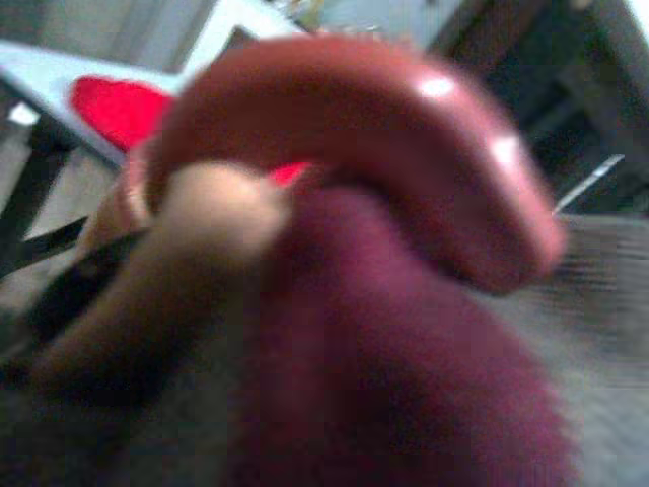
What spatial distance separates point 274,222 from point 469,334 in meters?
0.033

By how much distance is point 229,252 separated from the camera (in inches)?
2.37

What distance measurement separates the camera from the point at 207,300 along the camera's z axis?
6.1 cm

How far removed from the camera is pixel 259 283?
6.0 centimetres

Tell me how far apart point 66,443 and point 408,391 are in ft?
0.166

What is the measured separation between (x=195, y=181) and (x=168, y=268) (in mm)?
13

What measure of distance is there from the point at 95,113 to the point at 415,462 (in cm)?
39.2

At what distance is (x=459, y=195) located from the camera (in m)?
0.057

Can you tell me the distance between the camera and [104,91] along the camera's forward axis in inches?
14.76

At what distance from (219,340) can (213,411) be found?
0.010 metres

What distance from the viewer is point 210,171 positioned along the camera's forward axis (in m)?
0.061

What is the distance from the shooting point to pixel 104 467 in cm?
6.0

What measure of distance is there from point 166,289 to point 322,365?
0.084 feet

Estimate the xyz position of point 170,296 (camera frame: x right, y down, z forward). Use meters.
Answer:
(-0.023, 0.008, 0.060)

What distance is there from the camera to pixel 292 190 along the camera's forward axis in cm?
6.5

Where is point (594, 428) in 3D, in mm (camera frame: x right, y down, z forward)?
(40, 27, 60)

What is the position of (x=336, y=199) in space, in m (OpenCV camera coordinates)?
(0.001, -0.007, 0.059)

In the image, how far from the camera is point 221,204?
0.196 ft
